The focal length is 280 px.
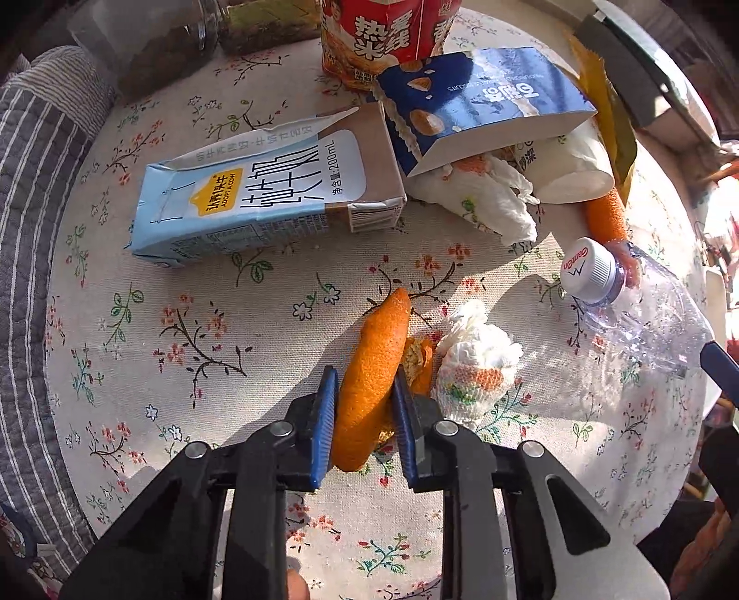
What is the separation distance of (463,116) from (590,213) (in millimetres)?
112

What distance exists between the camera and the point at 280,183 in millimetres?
99

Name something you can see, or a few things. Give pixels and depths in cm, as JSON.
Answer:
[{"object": "counter", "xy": [259, 333], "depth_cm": 12.2}, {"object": "orange peel", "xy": [374, 374], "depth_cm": 10.3}]

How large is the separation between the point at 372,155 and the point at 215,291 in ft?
0.303

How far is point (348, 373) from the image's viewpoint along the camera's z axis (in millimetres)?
107

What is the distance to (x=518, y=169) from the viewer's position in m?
0.129

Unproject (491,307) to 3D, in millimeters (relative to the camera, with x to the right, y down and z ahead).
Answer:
(63, 1, 131)

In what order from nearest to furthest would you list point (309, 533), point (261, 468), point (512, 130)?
point (261, 468), point (512, 130), point (309, 533)

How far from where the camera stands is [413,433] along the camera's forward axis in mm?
76

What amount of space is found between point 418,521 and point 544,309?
0.436 ft

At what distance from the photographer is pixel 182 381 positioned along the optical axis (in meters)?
0.116

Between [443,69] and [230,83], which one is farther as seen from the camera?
[230,83]

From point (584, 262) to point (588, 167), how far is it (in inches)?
1.86

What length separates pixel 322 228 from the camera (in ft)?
0.329

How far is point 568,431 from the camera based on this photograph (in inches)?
5.01

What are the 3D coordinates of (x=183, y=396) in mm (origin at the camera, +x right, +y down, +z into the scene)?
(-90, 45, 115)

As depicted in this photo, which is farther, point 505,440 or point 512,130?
point 505,440

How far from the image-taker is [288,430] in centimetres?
7.5
